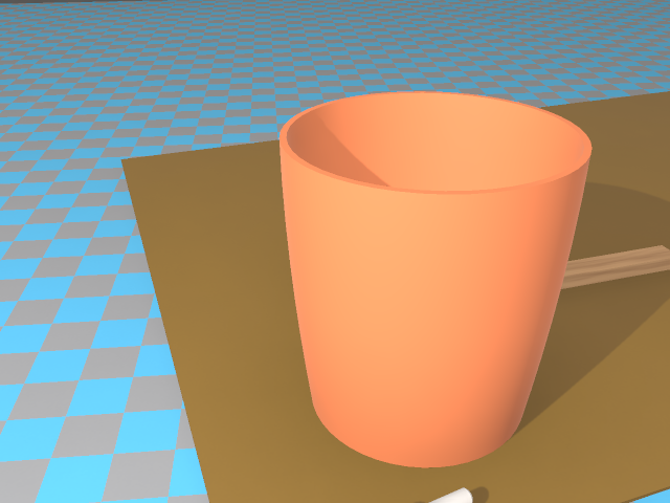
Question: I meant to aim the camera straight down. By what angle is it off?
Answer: approx. 62°

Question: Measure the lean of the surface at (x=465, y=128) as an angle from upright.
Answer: approx. 1°

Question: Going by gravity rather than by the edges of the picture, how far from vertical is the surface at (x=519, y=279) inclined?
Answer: approx. 3°

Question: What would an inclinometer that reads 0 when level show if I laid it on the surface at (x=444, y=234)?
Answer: approx. 89°

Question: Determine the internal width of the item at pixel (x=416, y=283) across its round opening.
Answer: approx. 2.6 inches

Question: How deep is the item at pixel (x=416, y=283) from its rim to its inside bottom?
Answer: approx. 2.8 inches

